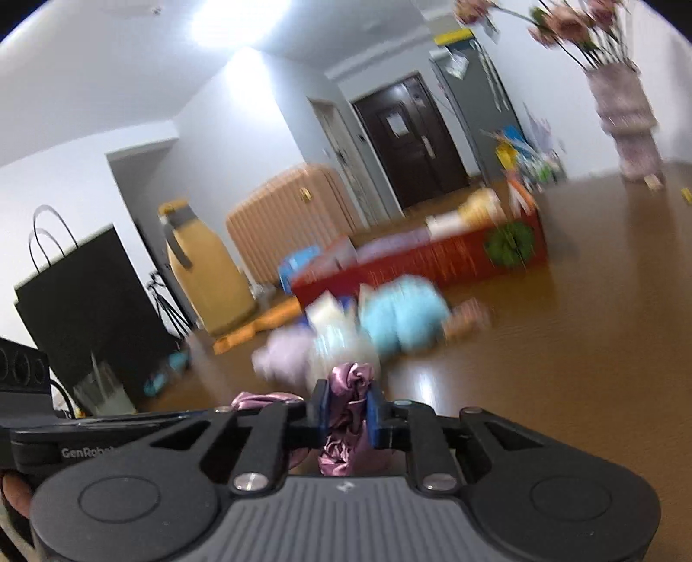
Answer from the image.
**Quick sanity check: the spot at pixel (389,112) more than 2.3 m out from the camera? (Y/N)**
Y.

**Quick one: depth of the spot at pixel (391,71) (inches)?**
149.4 in.

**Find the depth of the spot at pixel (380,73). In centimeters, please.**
385.4 cm.

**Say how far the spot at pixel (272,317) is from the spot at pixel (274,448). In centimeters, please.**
52.3 cm.

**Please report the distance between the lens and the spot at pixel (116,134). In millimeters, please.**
2346 mm.

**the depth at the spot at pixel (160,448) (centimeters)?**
6.0 cm.

